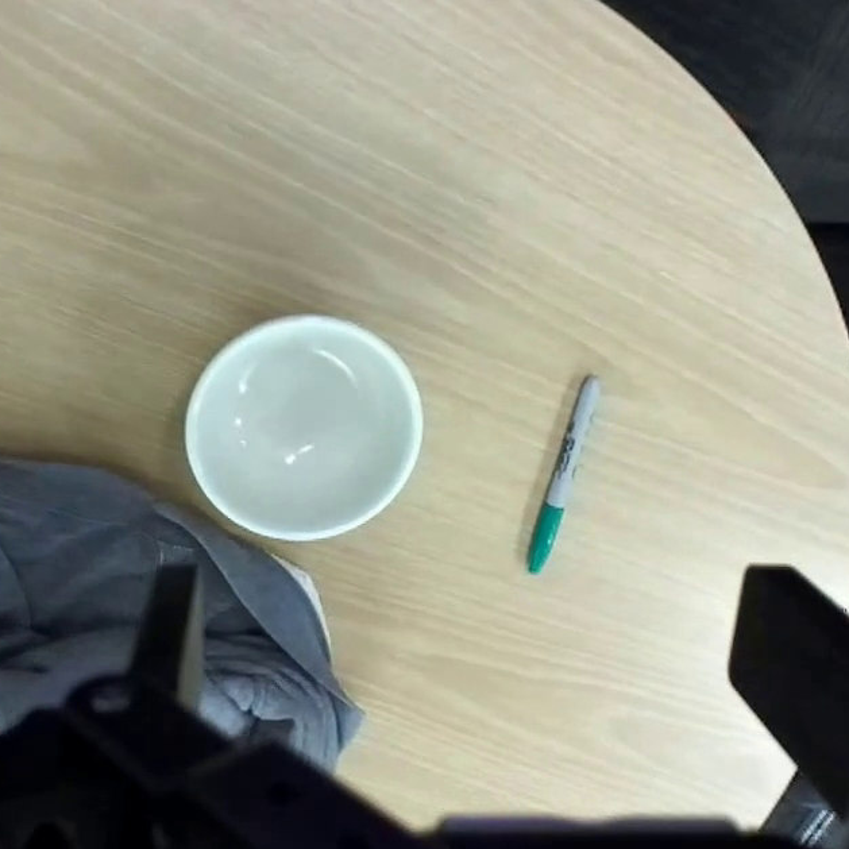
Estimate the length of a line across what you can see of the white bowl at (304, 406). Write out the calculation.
True size ≈ 12.8 cm
Opposite edges: (185, 428), (421, 428)
Size in the image = 421 - 185 = 236 px
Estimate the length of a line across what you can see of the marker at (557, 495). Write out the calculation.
True size ≈ 13.1 cm
Opposite edges: (532, 574), (595, 377)
Size in the image = √((595 - 532)² + (574 - 377)²) = 207 px
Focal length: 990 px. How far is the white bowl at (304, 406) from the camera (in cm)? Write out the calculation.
Distance = focal length · true size / size in the image = 990 · 12.8 / 236 = 53.7 cm
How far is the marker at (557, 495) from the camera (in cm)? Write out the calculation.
Distance = focal length · true size / size in the image = 990 · 13.1 / 207 = 62.7 cm
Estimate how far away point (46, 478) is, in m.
0.593
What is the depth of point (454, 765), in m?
0.717
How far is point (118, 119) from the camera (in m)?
0.524
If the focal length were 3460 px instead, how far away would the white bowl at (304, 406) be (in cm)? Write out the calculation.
Distance = focal length · true size / size in the image = 3460 · 12.8 / 236 = 187.7 cm
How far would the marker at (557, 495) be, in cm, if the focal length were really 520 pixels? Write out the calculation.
Distance = focal length · true size / size in the image = 520 · 13.1 / 207 = 32.9 cm
